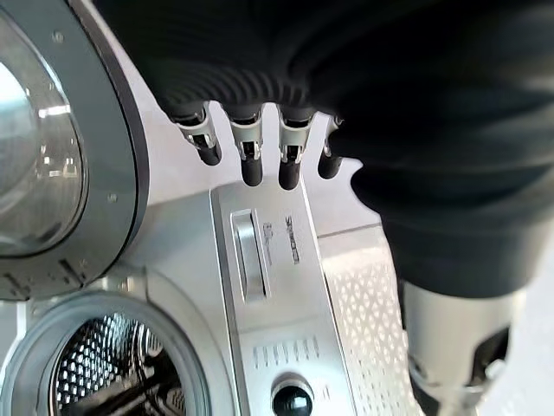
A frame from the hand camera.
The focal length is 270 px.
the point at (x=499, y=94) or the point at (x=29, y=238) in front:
point at (x=499, y=94)
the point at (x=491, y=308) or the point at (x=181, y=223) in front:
point at (x=491, y=308)
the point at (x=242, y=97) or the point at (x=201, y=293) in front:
point at (x=242, y=97)
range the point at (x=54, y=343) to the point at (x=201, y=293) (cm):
27
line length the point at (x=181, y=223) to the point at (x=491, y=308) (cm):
39
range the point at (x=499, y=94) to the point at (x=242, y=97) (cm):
7
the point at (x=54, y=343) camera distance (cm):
43
